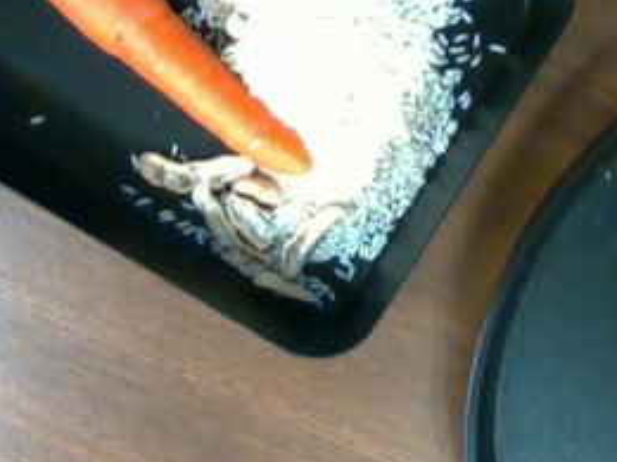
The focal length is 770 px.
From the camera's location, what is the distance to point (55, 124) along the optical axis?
337mm

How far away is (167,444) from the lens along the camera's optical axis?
355 mm

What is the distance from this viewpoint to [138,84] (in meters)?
0.33

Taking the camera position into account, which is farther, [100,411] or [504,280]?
[100,411]

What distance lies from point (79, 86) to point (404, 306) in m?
0.17

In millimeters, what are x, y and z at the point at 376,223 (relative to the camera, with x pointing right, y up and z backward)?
(30, 3, -330)

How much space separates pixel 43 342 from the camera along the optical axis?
353mm

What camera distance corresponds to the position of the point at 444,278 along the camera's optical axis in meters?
0.34

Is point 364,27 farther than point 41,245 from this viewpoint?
No

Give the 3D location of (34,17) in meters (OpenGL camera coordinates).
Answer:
(-0.110, 0.087, -0.332)

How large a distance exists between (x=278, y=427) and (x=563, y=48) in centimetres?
20.8

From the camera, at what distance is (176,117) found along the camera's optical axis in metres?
0.33

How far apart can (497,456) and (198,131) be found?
0.640ft

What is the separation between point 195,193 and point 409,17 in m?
0.12

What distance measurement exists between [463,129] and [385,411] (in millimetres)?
130

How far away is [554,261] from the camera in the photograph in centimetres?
32.6

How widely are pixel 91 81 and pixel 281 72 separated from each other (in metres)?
0.08

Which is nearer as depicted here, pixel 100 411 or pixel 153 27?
pixel 153 27

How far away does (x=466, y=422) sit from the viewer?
1.073 ft

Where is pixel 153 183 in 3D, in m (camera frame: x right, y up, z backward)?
(-0.064, 0.020, -0.335)

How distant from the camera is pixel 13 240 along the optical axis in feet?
1.14
